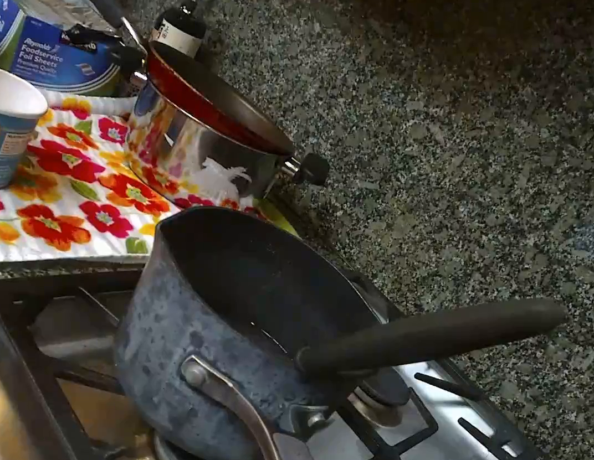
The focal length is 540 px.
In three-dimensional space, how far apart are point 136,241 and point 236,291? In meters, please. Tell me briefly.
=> Straight-line distance, point 136,241 to point 236,291: 0.160 m.
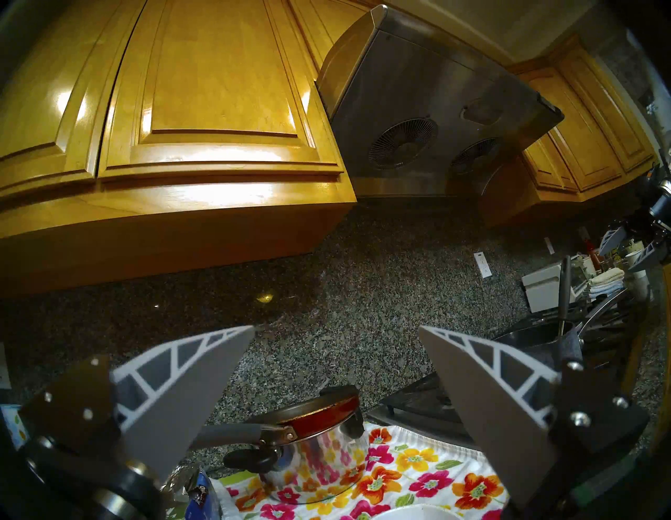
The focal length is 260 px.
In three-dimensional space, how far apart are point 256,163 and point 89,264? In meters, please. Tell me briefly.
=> Straight-line distance, point 256,163 to point 89,264: 0.374 m.
